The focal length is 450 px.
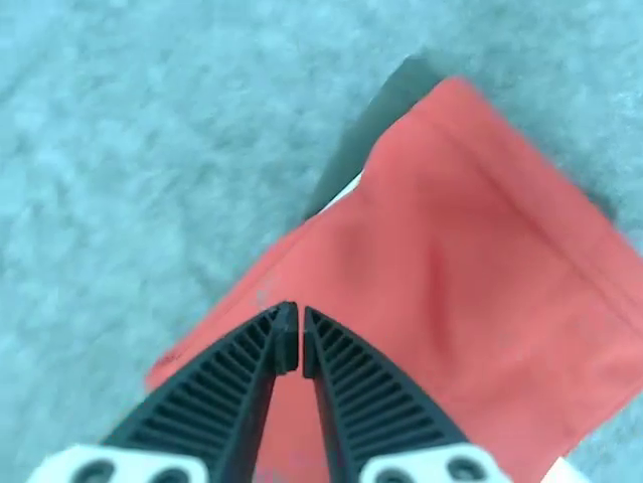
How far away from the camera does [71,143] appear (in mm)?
221

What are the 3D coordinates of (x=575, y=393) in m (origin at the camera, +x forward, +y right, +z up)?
(0.221, 0.124, -0.075)

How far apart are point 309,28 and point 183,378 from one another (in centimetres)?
19.5

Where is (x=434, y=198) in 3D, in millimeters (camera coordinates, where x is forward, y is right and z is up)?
(223, 56, 21)

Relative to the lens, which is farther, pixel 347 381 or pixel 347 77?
pixel 347 77

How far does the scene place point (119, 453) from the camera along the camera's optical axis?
0.074 m

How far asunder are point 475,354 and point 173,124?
0.190 m

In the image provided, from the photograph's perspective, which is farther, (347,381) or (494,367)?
(494,367)

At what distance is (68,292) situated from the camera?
0.229 metres

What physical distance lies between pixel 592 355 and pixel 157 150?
0.235 meters

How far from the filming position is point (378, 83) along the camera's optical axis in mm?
241

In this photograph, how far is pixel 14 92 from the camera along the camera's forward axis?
0.704ft

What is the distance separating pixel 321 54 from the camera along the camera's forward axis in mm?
235

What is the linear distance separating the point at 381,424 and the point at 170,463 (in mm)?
38

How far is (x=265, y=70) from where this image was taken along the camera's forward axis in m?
0.231

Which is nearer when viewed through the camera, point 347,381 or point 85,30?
point 347,381

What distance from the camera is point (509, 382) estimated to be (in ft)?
0.738
